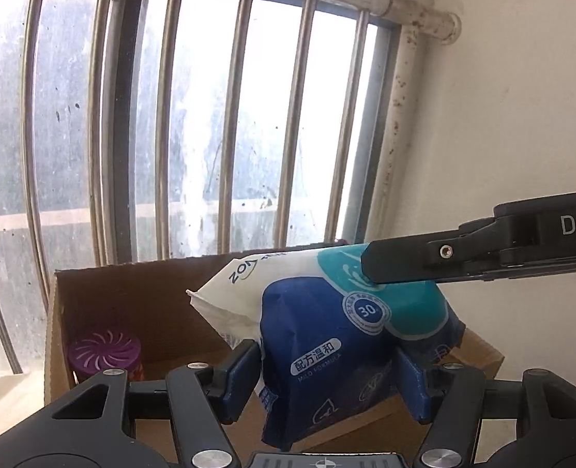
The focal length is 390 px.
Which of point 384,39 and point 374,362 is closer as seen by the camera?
point 374,362

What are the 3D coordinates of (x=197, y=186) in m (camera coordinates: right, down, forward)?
(-0.175, -0.092, 0.732)

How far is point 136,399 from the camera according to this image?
88mm

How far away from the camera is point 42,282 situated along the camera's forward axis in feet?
2.02

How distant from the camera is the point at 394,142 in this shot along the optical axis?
84.2cm

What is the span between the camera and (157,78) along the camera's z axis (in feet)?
1.98

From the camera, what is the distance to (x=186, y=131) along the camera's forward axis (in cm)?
68.5

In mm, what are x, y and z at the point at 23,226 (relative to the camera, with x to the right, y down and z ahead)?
(-478, -22, 578)

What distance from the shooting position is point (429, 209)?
0.83 meters

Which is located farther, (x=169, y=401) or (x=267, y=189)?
(x=267, y=189)

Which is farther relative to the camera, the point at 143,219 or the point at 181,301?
the point at 143,219

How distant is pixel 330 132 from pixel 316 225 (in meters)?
0.21

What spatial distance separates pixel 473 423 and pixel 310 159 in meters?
0.77

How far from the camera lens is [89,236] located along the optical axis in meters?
0.66

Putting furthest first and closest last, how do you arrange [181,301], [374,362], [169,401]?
[181,301], [374,362], [169,401]

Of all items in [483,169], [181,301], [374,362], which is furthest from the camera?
[483,169]

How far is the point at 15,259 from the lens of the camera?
1.939 feet

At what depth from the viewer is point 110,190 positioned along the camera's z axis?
0.65 m

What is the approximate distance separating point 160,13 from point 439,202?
26.67 inches

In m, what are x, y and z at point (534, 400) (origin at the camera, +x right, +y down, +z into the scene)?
(0.055, 0.037, 0.068)

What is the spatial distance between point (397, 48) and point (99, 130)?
608 mm

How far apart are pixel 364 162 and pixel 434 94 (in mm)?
225

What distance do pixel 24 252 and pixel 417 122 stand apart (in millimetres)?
868
